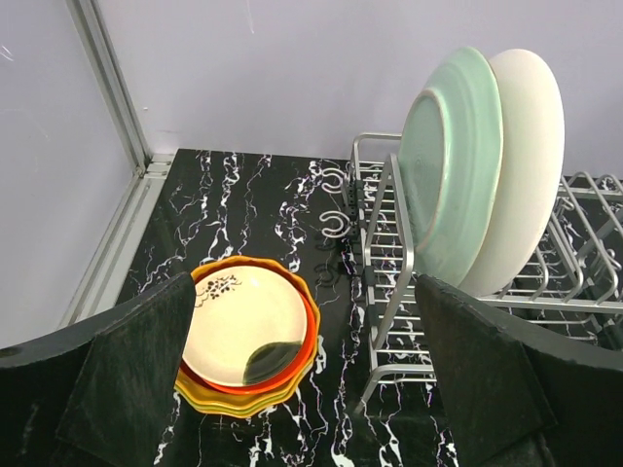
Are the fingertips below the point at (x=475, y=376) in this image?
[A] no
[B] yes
A
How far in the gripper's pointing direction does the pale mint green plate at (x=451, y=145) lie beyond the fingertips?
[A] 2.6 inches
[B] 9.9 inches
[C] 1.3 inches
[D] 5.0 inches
D
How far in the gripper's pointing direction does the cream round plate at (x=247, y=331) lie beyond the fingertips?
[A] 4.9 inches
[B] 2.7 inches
A
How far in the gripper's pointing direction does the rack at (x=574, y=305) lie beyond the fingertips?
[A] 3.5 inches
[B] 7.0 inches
A
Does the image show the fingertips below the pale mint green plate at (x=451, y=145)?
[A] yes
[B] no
A
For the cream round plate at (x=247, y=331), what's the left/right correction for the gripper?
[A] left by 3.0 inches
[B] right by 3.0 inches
A
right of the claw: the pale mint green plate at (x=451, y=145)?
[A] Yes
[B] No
A
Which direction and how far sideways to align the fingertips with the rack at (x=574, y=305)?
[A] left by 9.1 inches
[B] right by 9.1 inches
B
